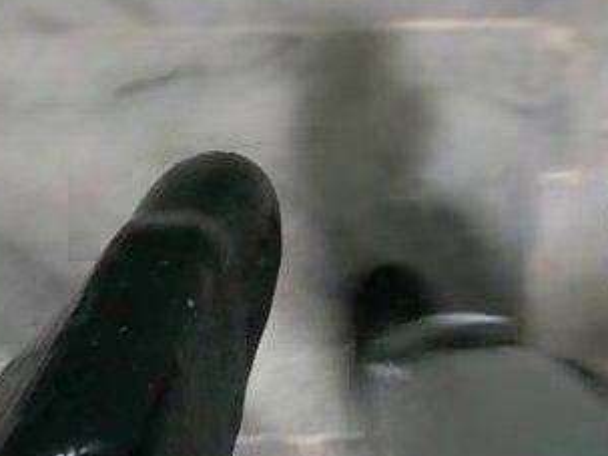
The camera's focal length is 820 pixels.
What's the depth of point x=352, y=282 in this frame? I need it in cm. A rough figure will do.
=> 65 cm, roughly.
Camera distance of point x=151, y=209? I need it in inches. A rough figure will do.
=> It's 3 in away.
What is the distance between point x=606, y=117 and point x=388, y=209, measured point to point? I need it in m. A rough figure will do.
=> That's roughly 0.19 m.
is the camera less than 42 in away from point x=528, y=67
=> yes
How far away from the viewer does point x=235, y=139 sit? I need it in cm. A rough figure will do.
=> I'd estimate 65 cm.
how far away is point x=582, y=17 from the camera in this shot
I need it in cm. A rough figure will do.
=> Estimated at 64 cm.
